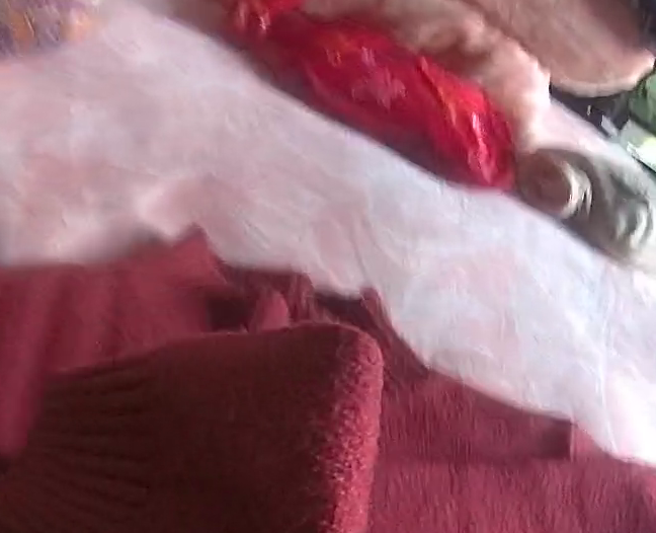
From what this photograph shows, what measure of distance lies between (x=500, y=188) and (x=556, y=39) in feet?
0.644

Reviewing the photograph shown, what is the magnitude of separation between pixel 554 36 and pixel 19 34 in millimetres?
500

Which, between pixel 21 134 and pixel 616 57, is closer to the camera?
pixel 21 134

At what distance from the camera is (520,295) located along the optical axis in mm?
439

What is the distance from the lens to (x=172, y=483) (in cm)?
12.3

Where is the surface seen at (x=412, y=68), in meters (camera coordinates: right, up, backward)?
(0.076, 0.185, -0.549)

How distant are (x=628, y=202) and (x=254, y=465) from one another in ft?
1.892

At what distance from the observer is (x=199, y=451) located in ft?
0.410

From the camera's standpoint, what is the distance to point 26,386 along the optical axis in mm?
216

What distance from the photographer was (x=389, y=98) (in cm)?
52.0

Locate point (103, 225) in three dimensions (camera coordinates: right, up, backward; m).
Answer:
(-0.115, 0.025, -0.310)

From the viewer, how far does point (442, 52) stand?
23.82 inches

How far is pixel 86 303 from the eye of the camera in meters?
0.255

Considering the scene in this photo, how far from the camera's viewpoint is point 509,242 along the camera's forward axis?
48.9cm

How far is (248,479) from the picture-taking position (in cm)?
11.6

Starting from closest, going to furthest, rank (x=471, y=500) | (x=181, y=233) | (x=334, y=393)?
(x=334, y=393), (x=471, y=500), (x=181, y=233)

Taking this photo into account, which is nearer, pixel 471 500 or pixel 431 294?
pixel 471 500

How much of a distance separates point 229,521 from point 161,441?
27 millimetres

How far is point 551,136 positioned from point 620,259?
174mm

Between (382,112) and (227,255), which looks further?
(382,112)

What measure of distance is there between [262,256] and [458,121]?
270 millimetres

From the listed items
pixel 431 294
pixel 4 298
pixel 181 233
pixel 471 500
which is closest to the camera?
pixel 4 298

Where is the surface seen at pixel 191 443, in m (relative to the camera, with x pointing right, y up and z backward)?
(-0.029, -0.037, -0.127)
